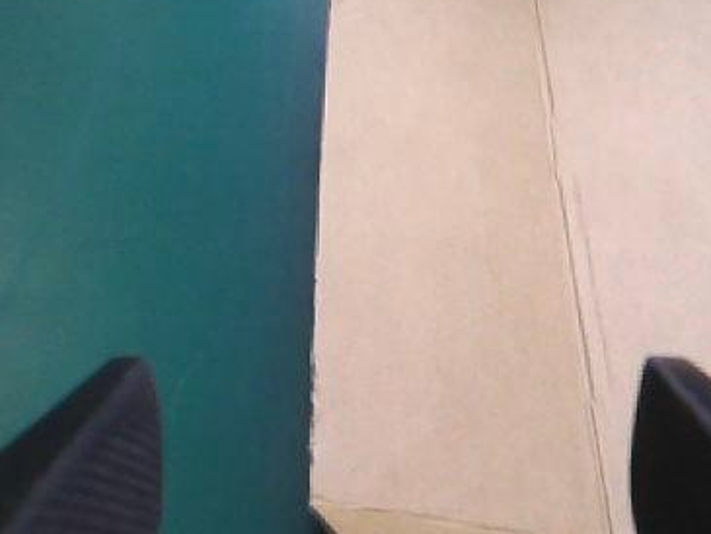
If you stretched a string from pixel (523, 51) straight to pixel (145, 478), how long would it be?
0.326 m
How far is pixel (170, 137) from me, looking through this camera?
0.375 m
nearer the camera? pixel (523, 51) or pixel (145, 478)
pixel (145, 478)
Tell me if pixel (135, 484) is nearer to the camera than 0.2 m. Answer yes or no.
yes
